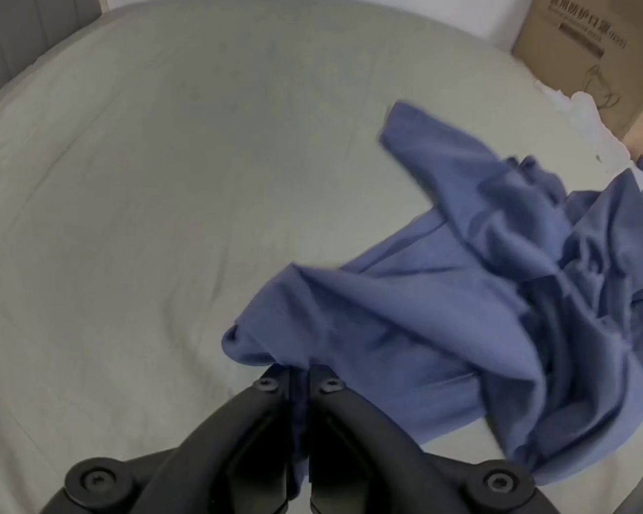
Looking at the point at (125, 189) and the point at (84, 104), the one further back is the point at (84, 104).
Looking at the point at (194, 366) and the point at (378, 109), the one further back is the point at (378, 109).
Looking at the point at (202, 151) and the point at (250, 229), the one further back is the point at (202, 151).
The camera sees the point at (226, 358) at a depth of 0.13 metres.
